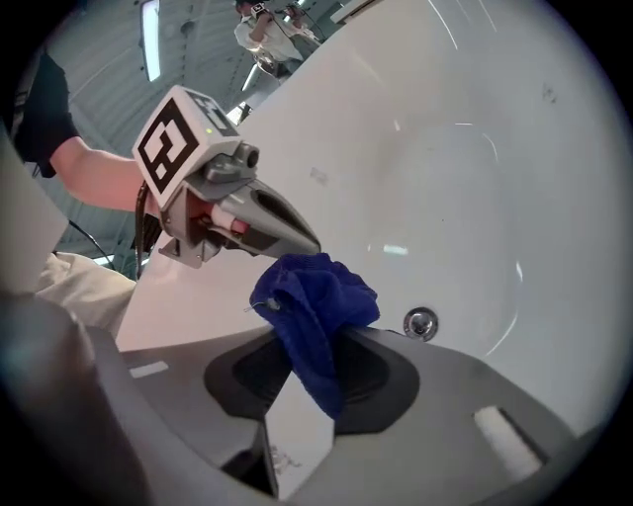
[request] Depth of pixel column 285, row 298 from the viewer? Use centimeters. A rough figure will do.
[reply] 9 cm
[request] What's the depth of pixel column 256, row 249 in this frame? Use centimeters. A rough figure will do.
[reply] 13 cm
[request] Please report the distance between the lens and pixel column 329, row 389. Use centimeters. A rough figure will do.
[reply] 8 cm
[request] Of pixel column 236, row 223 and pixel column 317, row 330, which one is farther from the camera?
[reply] pixel column 236, row 223
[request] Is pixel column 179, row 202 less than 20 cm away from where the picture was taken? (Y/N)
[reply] Y
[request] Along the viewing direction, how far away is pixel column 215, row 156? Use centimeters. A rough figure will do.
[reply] 10 cm
